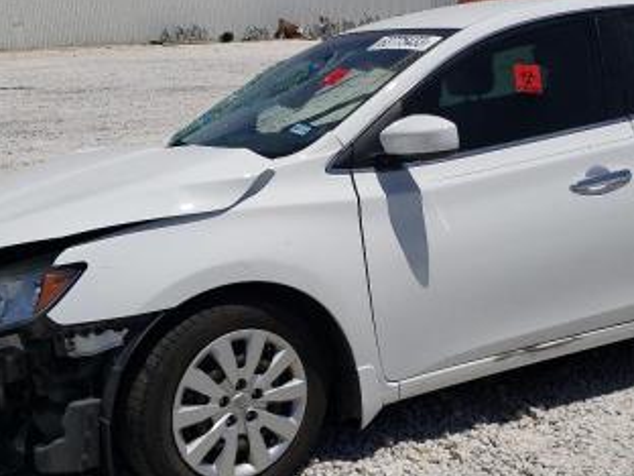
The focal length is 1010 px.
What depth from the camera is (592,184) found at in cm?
410

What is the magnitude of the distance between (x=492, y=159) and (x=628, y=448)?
51.0 inches

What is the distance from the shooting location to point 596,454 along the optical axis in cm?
395

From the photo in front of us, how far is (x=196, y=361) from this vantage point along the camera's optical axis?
3565 millimetres

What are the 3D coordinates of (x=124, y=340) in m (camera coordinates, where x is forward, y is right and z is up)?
(3.53, -0.66, -0.35)

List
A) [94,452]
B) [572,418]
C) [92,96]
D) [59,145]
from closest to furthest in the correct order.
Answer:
[94,452]
[572,418]
[59,145]
[92,96]

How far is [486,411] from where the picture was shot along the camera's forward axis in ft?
14.5

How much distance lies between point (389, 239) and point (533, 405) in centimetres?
120

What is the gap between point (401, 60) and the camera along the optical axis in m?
4.16

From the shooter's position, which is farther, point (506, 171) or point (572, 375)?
point (572, 375)

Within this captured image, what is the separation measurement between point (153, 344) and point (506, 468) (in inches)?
57.2

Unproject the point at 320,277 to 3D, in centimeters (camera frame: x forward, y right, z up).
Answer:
(371, 1, -15)

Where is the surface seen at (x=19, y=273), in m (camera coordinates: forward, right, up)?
(3.66, -1.05, -0.13)

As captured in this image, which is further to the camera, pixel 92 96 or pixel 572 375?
pixel 92 96

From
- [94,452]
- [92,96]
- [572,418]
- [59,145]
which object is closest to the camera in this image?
[94,452]

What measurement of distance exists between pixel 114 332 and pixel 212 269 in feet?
1.29

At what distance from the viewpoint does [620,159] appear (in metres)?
4.17

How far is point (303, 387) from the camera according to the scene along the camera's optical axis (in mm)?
3756

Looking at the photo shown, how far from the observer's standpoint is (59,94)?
21.6 metres

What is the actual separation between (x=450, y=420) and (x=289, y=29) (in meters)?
47.7

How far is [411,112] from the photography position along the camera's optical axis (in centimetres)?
398

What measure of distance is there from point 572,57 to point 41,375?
2.52 metres

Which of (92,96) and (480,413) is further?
(92,96)
